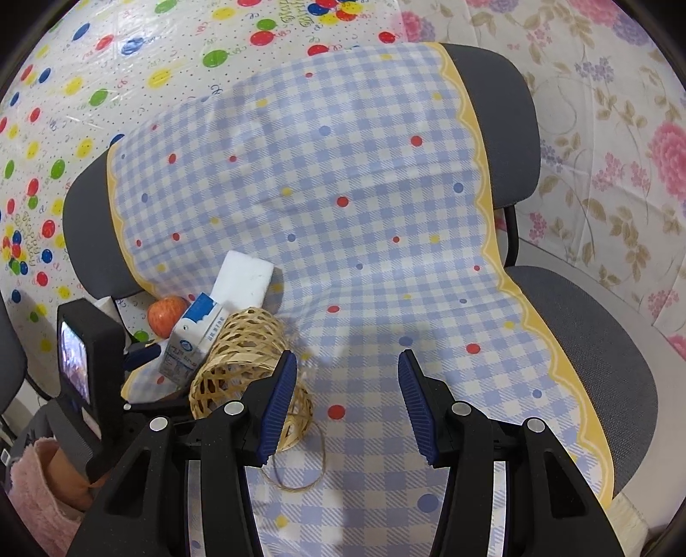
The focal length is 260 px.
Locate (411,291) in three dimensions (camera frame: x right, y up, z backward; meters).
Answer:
(0.088, 0.000, -0.347)

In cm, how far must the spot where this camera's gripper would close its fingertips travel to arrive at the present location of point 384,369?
13.0

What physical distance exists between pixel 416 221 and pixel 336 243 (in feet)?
0.382

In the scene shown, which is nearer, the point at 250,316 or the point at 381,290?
the point at 250,316

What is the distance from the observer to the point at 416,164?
307mm

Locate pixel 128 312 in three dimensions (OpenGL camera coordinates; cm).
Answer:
(-55.4, -5.1, -50.5)

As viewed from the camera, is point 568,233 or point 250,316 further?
point 568,233

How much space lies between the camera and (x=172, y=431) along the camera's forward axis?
2.41 inches

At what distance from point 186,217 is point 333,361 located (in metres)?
0.279

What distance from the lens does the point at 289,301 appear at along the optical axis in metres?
0.397

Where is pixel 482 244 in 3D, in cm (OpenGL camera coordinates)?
(20.0, 7.0, -34.8)

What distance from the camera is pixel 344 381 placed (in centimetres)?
24.1

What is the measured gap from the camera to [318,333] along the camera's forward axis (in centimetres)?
30.1

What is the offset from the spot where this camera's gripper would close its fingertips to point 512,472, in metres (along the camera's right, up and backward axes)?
(0.049, -0.018, 0.076)

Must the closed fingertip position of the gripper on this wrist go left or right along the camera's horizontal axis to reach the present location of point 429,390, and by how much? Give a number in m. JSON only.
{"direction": "right", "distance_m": 0.029}

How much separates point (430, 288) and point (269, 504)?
31.1 centimetres

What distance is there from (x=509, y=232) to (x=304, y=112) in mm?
351

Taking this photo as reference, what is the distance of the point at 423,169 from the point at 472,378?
0.258 m

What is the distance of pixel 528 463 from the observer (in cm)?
4.7

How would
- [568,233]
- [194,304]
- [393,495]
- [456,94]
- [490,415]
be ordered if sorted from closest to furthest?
[393,495], [490,415], [194,304], [456,94], [568,233]

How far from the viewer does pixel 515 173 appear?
11.68 inches

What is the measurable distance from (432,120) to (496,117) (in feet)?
0.326

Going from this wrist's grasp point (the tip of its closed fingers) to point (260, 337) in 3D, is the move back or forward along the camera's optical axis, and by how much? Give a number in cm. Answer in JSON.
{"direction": "forward", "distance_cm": 8.7}

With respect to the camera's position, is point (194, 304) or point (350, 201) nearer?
point (194, 304)

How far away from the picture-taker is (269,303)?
39.6cm

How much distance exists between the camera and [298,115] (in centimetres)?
28.4

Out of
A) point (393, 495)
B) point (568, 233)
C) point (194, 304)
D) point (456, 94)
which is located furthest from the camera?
point (568, 233)
